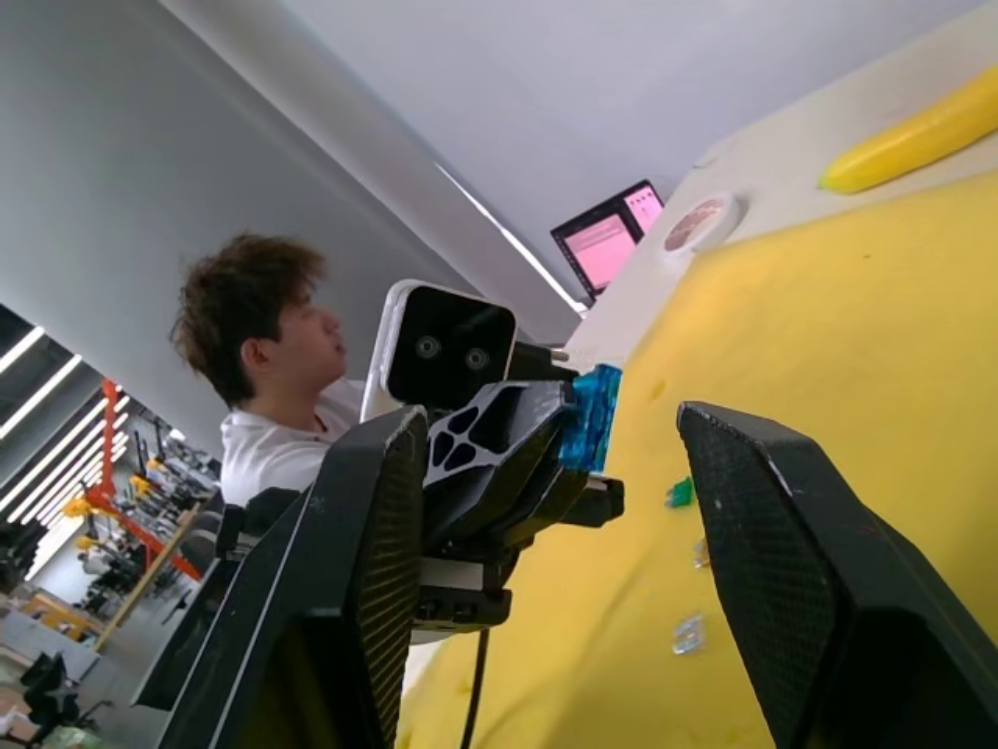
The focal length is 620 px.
1. What size is the blue fuse along its longest edge?
2.0 cm
2. Give the depth of the blue fuse relative to the camera.
11.6 cm
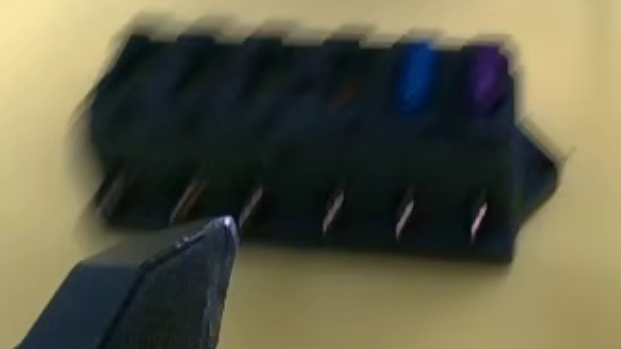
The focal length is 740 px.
3. What size is the fuse box along its longest edge?
10.2 cm
4. Give the depth of the purple fuse at pixel (484, 76) relative to the camera.
15.1 cm
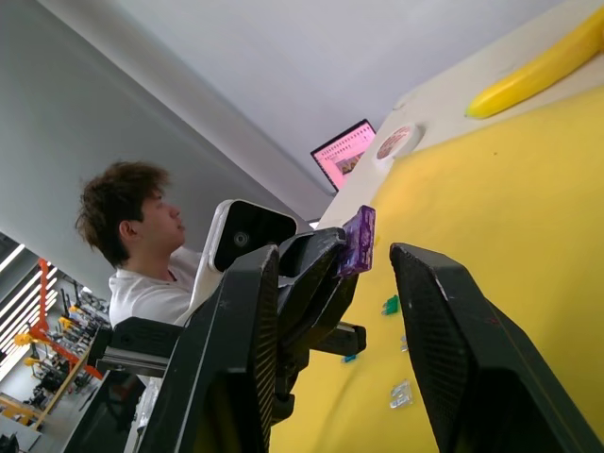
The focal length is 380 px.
5. What size is the tiny purple plastic fuse along its longest edge?
1.9 cm
6. Give the depth of the tiny purple plastic fuse relative to the camera.
10.6 cm
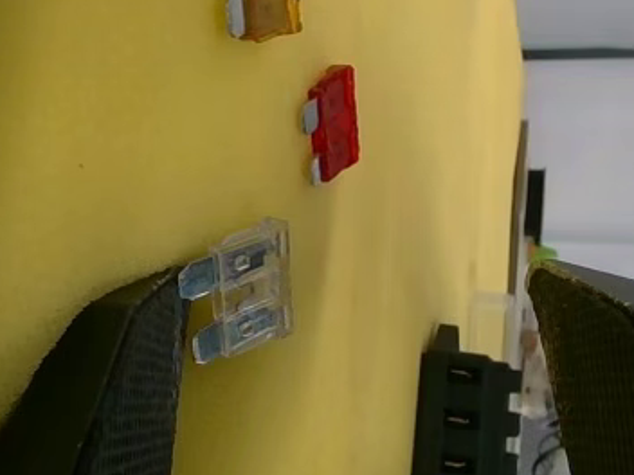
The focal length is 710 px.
7. What size is the red fuse along its longest edge?
2.0 cm
8. Give the depth of the red fuse relative to the camera.
13.0 cm
